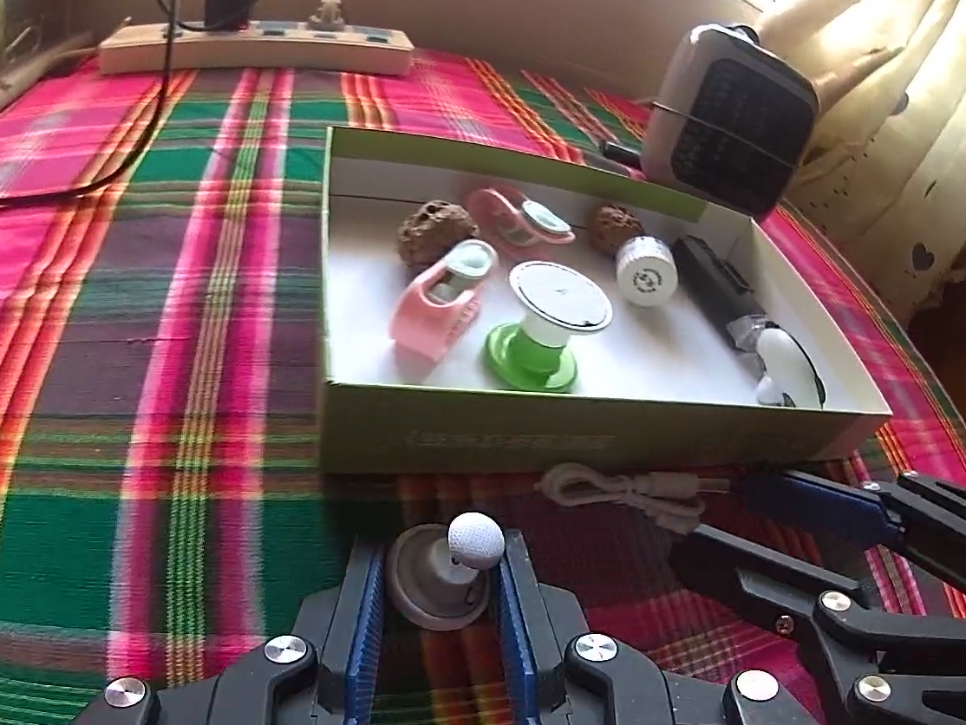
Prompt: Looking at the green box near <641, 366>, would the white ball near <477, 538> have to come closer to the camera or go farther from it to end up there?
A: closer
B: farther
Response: B: farther

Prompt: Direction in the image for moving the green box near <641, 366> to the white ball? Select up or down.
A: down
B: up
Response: A: down

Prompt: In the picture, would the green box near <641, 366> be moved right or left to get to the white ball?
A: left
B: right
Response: A: left

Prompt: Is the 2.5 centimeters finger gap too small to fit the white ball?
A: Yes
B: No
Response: B: No

